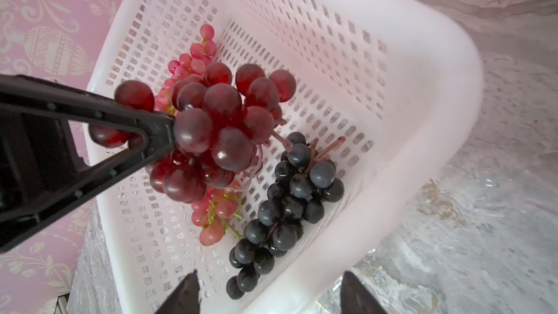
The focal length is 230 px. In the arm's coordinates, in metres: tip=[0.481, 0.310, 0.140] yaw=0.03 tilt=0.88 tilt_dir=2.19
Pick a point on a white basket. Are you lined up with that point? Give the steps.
White basket: pixel (383, 63)
Spot straight below the gripper: (287, 277)
Offset right in the picture: about 0.049 m
Offset up in the picture: about 0.102 m
Picture right, in the arm's axes = (cos(yaw), sin(yaw)) = (cos(0.03), sin(0.03)) = (1.000, 0.030)
Picture up, in the arm's axes = (-sin(yaw), cos(yaw)) = (-0.030, 1.000)
Move = offset right * picture right + offset up * picture up = 0.049 * (1.000, 0.030) + 0.102 * (-0.030, 1.000) = (0.046, 0.103) m
Goal = tip + move = (0.481, 0.310) + (0.046, 0.103) = (0.527, 0.413) m
Length of the move = sqrt(0.046^2 + 0.103^2) = 0.113 m
Lined up (within 0.02 m)? 0.113 >= 0.02, so no
